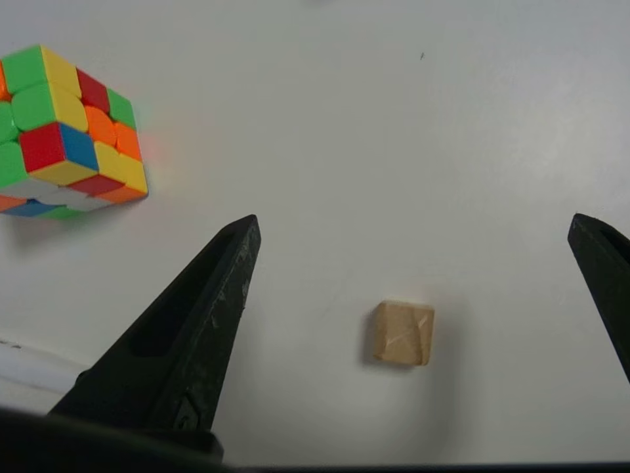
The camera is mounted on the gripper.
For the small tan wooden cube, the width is 3 centimetres.
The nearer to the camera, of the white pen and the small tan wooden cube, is the small tan wooden cube.
